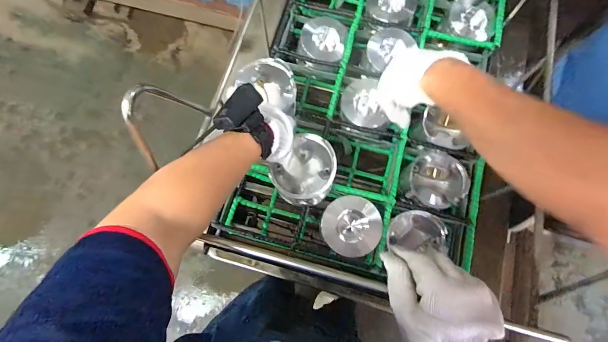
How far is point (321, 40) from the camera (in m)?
0.684
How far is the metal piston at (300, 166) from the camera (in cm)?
55.0
